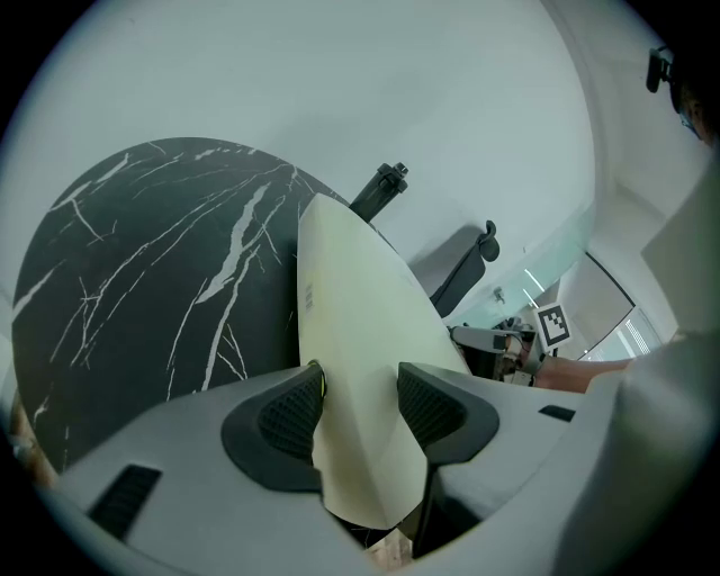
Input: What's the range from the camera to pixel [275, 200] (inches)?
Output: 11.5
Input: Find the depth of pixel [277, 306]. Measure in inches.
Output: 6.4
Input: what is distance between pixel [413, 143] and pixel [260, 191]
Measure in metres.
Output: 0.758
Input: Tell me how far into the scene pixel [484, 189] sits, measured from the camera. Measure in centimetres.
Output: 81.0
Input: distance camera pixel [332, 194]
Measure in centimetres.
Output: 58.0
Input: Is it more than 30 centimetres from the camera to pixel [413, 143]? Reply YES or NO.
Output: YES
